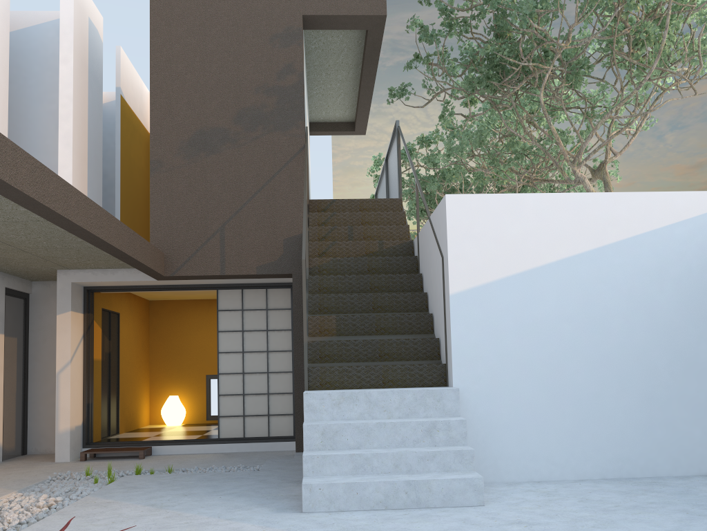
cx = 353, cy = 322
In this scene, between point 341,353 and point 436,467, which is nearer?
point 436,467

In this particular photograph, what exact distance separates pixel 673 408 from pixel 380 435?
2.37 m

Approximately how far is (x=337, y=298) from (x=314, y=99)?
5.25m

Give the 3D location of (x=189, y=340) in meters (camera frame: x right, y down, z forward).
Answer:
(-2.74, 0.29, 10.17)

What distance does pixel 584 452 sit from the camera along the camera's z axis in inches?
185

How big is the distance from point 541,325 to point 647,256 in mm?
1037

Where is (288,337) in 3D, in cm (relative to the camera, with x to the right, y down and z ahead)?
(-80, 17, 757)

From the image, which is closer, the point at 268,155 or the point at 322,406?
the point at 322,406

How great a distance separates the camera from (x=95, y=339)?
7739 mm

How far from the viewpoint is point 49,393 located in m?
7.71

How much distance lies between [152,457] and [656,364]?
537 cm

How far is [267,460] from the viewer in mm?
6170

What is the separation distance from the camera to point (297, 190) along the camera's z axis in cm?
692

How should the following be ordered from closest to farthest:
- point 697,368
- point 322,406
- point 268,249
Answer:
point 322,406 → point 697,368 → point 268,249

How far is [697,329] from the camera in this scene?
482 cm

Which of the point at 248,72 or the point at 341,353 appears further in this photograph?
the point at 248,72

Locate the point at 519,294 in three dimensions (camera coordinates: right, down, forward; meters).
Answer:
(1.30, -0.22, 4.77)

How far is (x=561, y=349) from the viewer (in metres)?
4.75

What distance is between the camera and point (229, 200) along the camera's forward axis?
6876 millimetres

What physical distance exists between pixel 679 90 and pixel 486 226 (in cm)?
319

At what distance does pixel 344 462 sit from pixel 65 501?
7.40 feet

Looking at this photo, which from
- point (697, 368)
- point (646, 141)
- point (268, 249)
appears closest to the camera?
point (697, 368)

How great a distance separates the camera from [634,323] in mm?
4799
